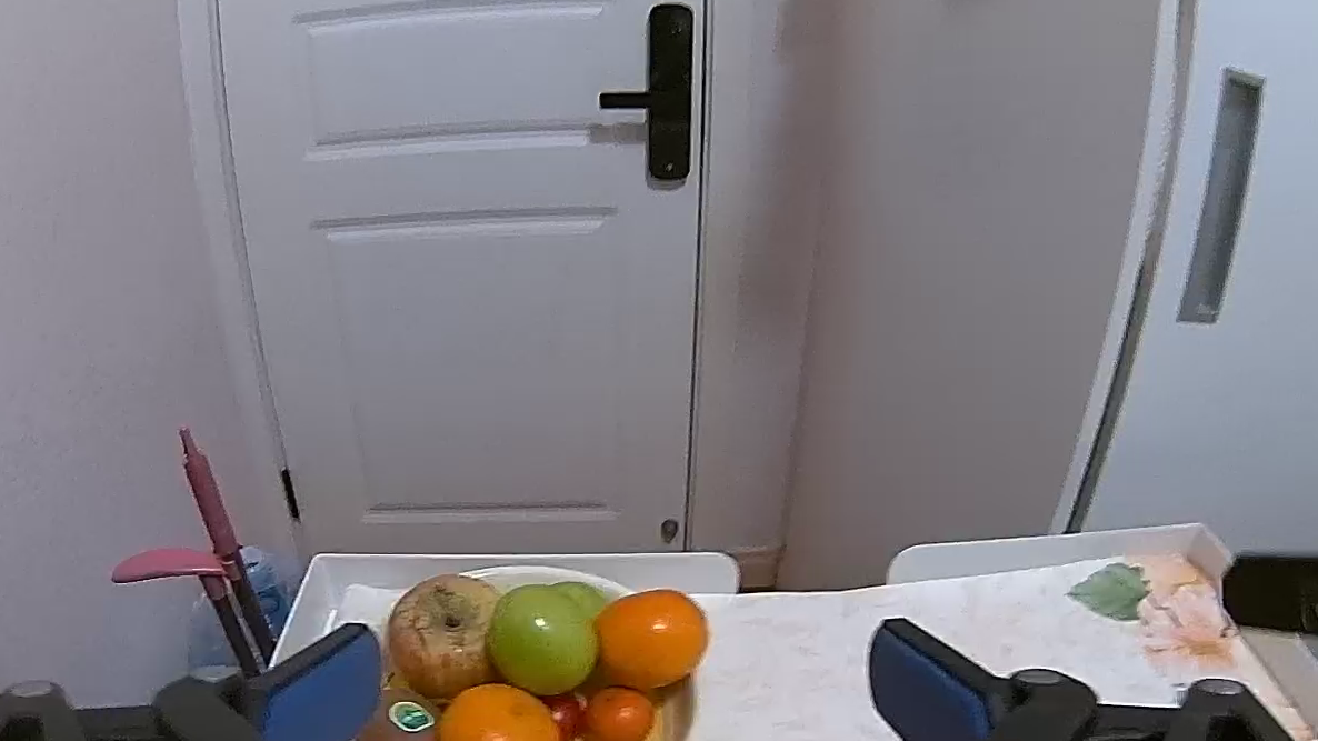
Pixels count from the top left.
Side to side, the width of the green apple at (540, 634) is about 2.1 inches.
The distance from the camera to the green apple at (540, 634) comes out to 15.2 inches.
